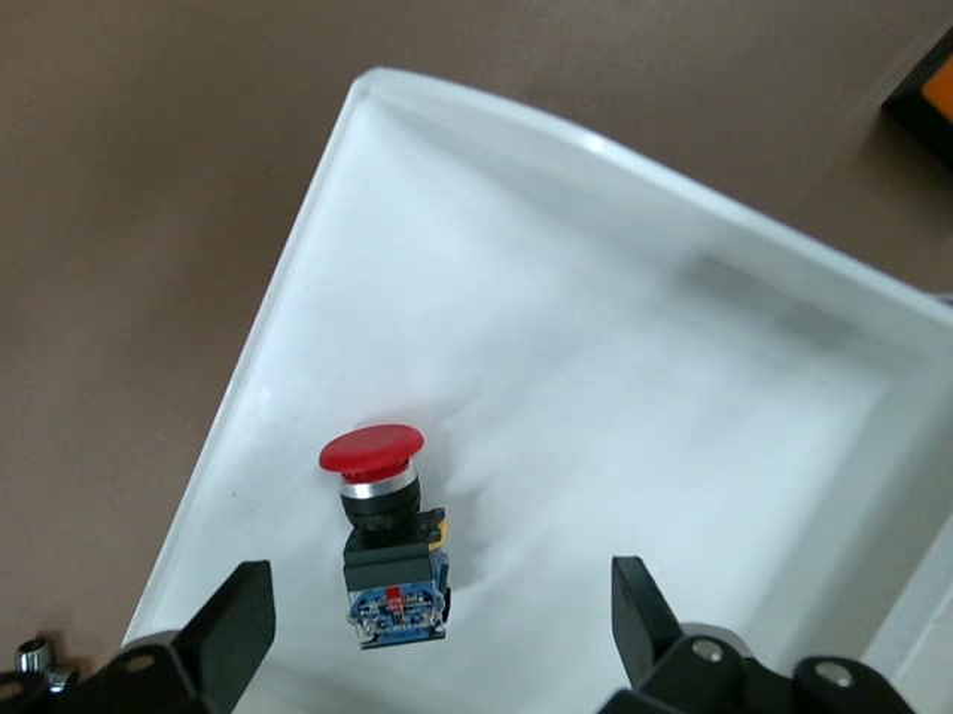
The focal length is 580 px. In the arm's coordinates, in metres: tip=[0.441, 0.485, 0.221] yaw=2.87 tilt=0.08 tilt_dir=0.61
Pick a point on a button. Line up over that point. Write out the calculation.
Button: at (381, 524)
Where the gripper would land: (460, 471)
Gap right in the picture ≈ -0.027 m
Gap up in the picture ≈ -0.008 m
Picture right, in the arm's axes = (cos(yaw), sin(yaw)) = (cos(2.87), sin(2.87)) = (-0.963, 0.268)
Picture up, in the arm's axes = (-sin(yaw), cos(yaw)) = (-0.268, -0.963)
Move = gap right × picture right + gap up × picture up = -0.027 × (-0.963, 0.268) + (-0.008) × (-0.268, -0.963) = (0.028, 0.000) m
Goal = tip + move = (0.441, 0.485) + (0.028, 0.000) = (0.469, 0.485) m
Length of the move = √(0.028² + 0.000²) = 0.028 m
Already lined up (within 0.02 m)? 0.028 ≥ 0.02, so no
